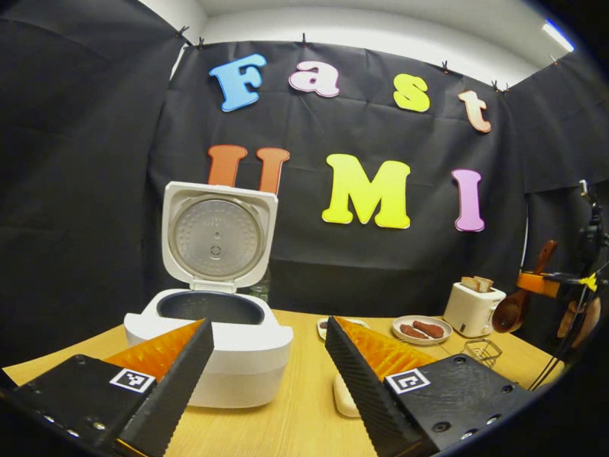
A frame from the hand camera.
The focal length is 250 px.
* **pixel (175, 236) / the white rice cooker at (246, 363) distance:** 31.7 cm
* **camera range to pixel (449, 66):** 89.5 cm
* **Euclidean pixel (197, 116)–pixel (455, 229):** 115.6 cm
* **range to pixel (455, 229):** 82.7 cm
